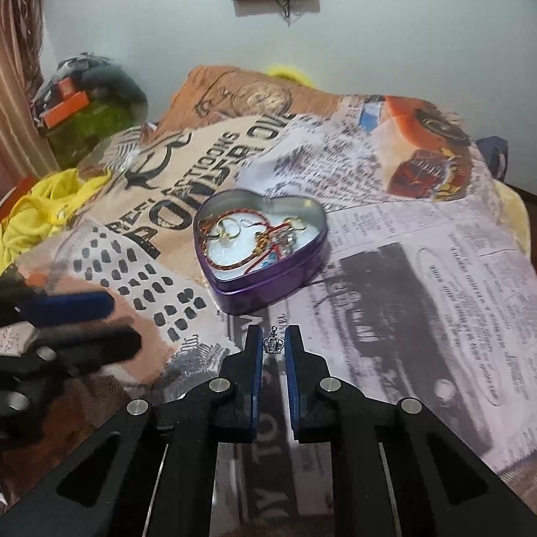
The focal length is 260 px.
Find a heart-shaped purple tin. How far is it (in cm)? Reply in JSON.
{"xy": [242, 294], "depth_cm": 16.0}
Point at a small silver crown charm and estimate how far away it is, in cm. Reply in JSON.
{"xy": [273, 344], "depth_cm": 15.2}
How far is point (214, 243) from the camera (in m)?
0.187
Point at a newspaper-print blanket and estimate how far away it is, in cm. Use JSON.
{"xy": [427, 302], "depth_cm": 15.5}
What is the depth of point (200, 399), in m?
0.071
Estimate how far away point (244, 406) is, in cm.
7.2
